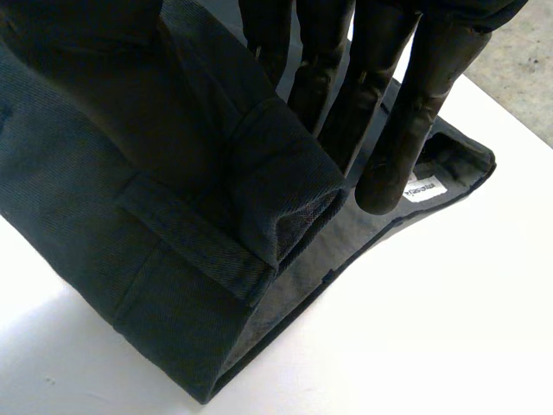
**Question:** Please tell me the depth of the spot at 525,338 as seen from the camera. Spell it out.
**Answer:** Twenty-one centimetres

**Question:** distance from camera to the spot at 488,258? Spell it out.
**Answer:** Twenty-five centimetres

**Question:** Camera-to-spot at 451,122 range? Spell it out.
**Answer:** Forty centimetres

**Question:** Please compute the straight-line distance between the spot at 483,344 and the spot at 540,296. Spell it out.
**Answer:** Ten centimetres

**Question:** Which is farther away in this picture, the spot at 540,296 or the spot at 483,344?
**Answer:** The spot at 540,296

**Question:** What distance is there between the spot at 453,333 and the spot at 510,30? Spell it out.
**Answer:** Fifty-nine centimetres

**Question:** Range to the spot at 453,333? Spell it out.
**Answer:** Nineteen centimetres

